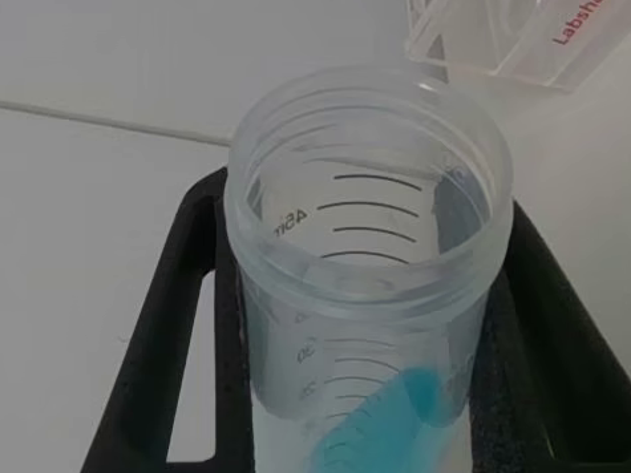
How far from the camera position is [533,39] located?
1.095 feet

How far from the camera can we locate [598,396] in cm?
8.7

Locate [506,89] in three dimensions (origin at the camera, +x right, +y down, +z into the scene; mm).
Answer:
(89, -68, 403)

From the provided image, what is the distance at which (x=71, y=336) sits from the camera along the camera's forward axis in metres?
0.359

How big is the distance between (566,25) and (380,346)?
0.259 m

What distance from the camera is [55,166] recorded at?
0.398 m

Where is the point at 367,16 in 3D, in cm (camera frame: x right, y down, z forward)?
(3.0, -13.0, 50.7)

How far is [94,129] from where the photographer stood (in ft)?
1.362

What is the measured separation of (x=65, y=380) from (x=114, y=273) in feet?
0.180

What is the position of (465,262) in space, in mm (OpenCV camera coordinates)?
(17, 3, 98)

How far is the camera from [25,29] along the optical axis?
0.425 metres

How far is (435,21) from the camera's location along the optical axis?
0.322m

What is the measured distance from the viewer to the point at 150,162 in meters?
0.416

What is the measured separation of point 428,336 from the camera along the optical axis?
0.100m
